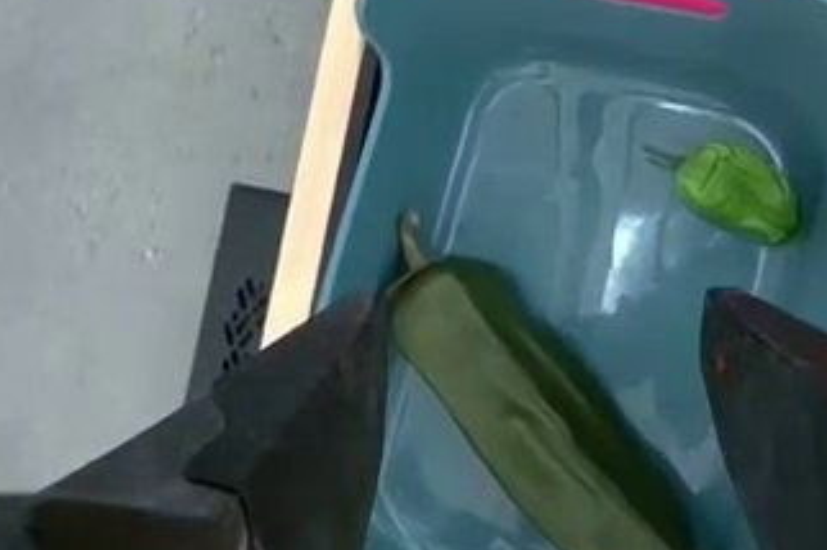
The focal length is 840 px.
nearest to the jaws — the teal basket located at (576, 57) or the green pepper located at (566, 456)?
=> the green pepper
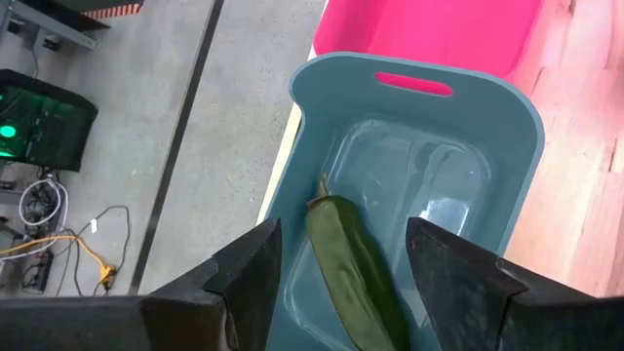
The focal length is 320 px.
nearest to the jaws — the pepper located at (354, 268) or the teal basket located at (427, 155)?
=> the pepper
